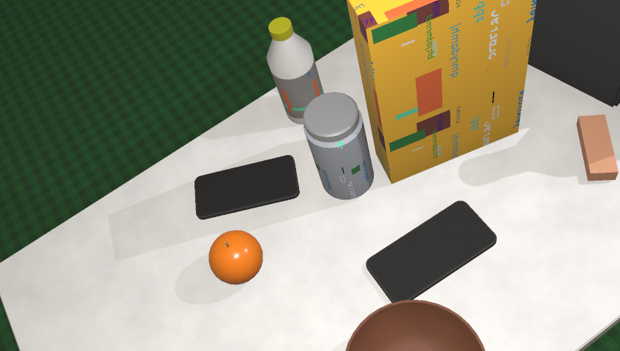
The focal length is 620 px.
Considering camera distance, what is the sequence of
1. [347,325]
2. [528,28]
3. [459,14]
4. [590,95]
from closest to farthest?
[459,14] → [528,28] → [347,325] → [590,95]

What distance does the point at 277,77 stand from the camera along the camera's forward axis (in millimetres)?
844

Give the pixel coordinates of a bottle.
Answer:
[292,69]

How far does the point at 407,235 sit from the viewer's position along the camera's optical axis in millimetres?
783

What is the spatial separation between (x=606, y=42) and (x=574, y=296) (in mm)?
313

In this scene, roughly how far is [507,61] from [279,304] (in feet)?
1.310

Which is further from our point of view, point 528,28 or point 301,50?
point 301,50

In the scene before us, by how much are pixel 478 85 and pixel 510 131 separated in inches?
5.26

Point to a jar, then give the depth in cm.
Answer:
(338, 145), 72.7 cm

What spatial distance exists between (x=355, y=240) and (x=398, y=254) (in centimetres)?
6.1

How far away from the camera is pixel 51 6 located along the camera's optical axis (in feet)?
8.521

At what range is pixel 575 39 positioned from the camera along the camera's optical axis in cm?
79.7

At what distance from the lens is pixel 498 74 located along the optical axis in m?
0.725

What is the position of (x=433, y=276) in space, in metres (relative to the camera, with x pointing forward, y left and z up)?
(0.748, -0.149, -0.121)

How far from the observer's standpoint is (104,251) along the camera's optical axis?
0.870m

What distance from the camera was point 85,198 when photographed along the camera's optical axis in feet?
6.610

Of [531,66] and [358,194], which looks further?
[531,66]

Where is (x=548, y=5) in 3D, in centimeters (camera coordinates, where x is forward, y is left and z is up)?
(79.0, -30.4, 21.7)

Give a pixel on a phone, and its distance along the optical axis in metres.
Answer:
(431, 252), 0.764 metres

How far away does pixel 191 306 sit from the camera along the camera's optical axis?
0.799m
